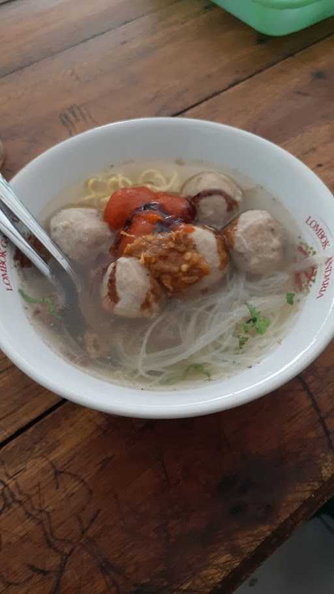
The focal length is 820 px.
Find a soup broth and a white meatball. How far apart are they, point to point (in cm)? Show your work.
Soup broth: pixel (182, 315), depth ≈ 45.7 cm
White meatball: pixel (255, 242), depth ≈ 45.4 cm
Offset in the image plane ≈ 5.7 cm
Depth offset = 45.7 - 45.4 = 0.3 cm
Total distance = √(offset in the image plane² + depth offset²) = √(5.7² + 0.3²) = 5.7 cm
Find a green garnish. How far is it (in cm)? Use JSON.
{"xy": [186, 372], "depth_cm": 43.2}
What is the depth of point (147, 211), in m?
0.46
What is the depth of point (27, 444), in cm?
42.9
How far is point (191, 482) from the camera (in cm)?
41.4
